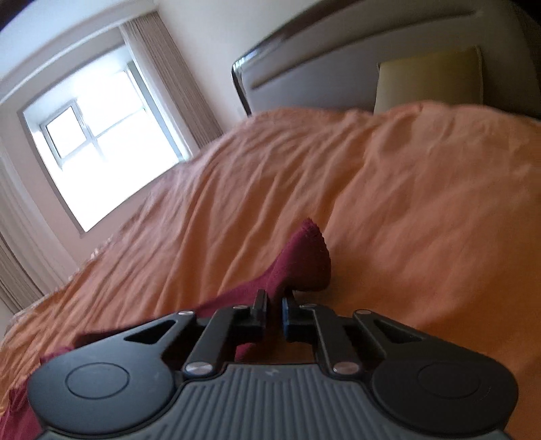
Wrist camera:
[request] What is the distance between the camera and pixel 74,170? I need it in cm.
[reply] 232.1cm
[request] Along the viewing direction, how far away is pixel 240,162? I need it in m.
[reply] 0.406m
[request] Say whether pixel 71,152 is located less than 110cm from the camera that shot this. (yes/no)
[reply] No
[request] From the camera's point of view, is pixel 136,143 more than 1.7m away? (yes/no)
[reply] Yes
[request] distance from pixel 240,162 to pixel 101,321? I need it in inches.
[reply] 13.8in
